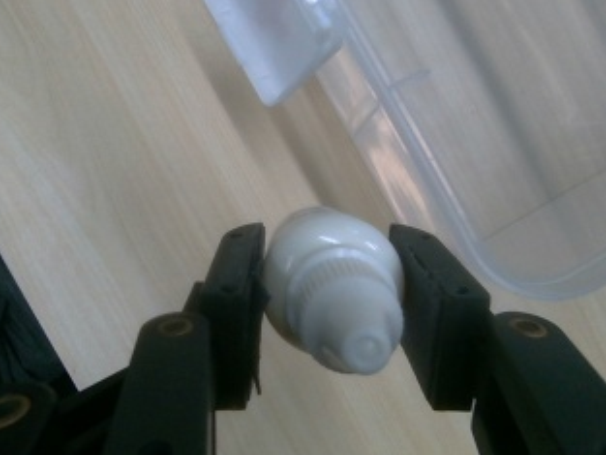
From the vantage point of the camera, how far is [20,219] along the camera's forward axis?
0.242 metres

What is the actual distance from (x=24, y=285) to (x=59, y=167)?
74mm

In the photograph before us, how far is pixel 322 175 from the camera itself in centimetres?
25.3

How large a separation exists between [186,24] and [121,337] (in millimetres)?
191

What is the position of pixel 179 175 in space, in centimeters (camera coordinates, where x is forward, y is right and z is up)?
(24.8, -7.4, 3.1)

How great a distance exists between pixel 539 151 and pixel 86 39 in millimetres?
280

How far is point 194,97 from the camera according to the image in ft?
0.811

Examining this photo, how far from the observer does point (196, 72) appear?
0.247m

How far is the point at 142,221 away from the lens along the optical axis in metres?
0.247

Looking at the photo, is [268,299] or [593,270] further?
[593,270]

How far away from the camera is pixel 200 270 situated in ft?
0.819

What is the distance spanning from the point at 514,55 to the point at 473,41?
1.03 inches

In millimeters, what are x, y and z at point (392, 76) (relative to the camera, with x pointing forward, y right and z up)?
(254, 53, 90)

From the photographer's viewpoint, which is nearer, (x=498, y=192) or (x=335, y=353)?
(x=335, y=353)

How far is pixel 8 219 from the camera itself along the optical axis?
0.794ft

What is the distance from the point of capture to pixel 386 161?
0.255m

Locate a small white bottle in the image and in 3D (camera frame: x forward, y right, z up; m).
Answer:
(335,287), at (0.076, 0.006, -0.011)

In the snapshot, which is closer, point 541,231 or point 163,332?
point 163,332
